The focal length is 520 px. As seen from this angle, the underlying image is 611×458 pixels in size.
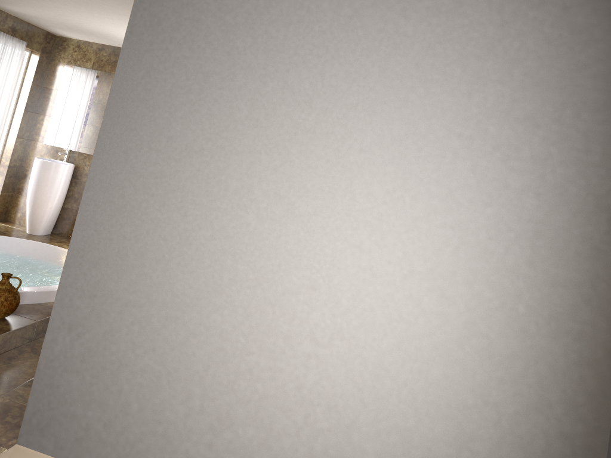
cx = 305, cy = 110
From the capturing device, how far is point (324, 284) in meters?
2.16

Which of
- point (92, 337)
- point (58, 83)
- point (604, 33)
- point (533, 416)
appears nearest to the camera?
point (533, 416)

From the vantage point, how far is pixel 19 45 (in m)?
6.26

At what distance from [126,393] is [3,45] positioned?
5.09 m

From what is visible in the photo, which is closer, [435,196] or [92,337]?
[435,196]

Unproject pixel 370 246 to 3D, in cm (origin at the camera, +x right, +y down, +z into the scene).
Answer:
(27, 57, 215)

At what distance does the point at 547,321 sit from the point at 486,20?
1234 millimetres

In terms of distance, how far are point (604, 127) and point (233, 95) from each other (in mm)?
1563

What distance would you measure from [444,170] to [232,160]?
0.92 metres

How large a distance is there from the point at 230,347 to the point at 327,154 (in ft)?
3.00

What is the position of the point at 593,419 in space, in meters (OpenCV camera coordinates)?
(1.08, 1.16, 1.93)

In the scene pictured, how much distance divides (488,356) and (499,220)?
0.53m

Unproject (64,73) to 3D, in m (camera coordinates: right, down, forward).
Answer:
(-3.18, -0.49, 6.80)

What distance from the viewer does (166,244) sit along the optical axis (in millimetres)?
2295

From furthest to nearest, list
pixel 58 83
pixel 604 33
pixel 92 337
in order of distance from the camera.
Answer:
pixel 58 83 → pixel 92 337 → pixel 604 33

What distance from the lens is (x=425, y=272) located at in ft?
6.89

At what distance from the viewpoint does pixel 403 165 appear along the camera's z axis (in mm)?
2181

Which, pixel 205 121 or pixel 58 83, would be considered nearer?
pixel 205 121

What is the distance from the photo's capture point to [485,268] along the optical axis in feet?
6.78

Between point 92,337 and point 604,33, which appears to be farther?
point 92,337

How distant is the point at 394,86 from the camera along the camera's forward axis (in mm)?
2238

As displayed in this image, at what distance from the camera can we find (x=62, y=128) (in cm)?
668

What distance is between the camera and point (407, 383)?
2050mm
